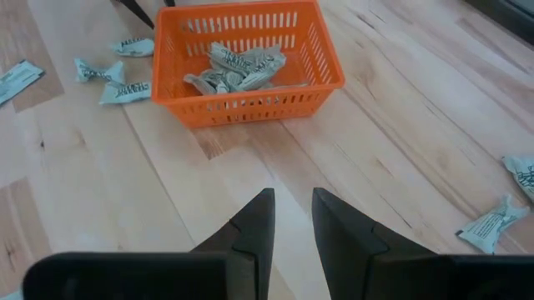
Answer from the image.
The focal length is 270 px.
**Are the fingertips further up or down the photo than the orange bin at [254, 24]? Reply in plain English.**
In the photo, the fingertips appear further down.

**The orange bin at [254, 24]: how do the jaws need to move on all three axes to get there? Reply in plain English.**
Travel 1.0 in left, 3.2 in up and 8.2 in forward.

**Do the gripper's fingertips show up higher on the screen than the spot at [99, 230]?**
Yes.

